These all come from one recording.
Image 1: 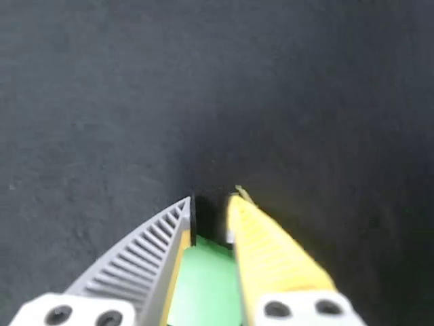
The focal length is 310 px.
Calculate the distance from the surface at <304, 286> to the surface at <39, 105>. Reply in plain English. It comes to 5 in.
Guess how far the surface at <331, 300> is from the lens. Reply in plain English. Somewhere near 3 in.
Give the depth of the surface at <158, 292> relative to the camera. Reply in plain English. It's about 3 in away.
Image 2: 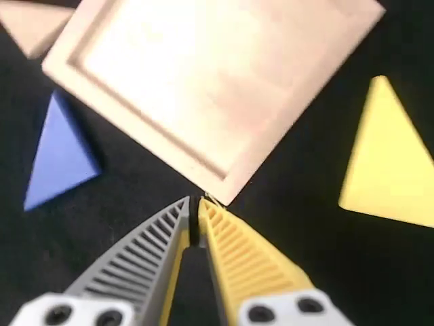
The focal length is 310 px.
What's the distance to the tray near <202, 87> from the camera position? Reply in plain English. Depth: 6 in.
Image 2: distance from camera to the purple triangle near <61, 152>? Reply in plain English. Maybe 7 in.
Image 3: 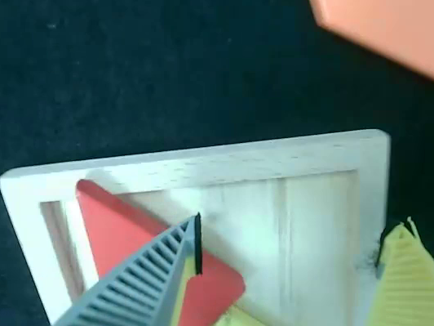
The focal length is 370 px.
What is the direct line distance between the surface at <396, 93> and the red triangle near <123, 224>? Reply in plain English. I get 4 in.
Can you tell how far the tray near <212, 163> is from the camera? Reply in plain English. Roughly 5 in from the viewpoint.
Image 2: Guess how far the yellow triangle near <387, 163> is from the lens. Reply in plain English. 6 in.
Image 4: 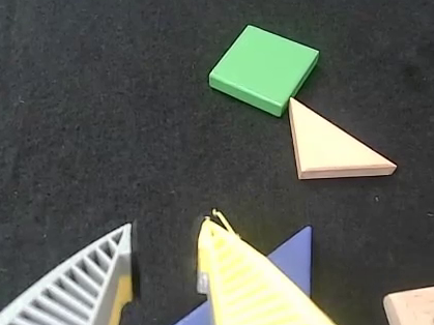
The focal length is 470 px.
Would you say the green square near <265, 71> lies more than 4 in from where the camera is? Yes.
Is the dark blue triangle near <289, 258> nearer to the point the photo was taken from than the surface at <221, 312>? No.
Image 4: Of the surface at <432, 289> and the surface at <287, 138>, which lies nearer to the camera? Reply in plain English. The surface at <432, 289>, I think.
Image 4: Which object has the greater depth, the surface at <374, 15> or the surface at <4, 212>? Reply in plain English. Looks like the surface at <374, 15>.
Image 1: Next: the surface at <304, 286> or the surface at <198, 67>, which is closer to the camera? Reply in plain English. The surface at <304, 286> is closer.
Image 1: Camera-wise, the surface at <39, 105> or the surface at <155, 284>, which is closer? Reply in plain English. It's the surface at <155, 284>.
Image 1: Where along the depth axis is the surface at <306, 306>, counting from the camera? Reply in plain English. The depth is 3 in.
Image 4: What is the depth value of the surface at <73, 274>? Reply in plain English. 4 in from the camera.
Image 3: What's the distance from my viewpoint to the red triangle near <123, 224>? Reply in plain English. I'd estimate 5 in.
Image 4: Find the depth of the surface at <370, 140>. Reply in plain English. About 8 in.
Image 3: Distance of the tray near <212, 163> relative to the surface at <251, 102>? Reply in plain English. 1 in or so.
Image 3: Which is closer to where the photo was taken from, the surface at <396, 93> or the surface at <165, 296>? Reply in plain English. Should be the surface at <165, 296>.
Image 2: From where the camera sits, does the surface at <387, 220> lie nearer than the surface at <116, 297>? No.
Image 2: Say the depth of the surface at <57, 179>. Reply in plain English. I'd say 7 in.
